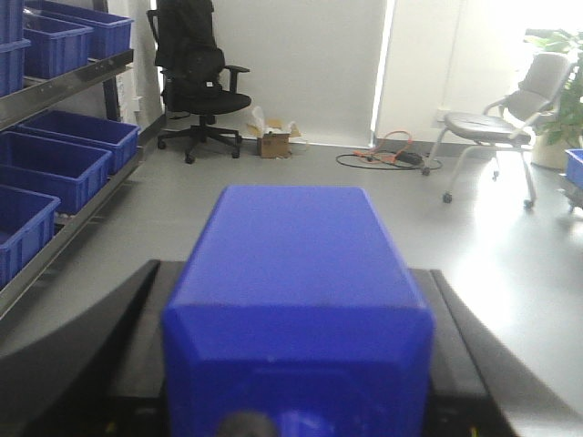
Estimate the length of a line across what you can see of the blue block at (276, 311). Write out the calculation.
True size ≈ 4.2 cm
Endpoints: (163, 311), (430, 311)
Size in pixels = 430 - 163 = 267 px
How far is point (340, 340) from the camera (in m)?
0.067
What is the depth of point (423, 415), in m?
0.072
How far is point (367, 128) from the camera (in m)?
3.431
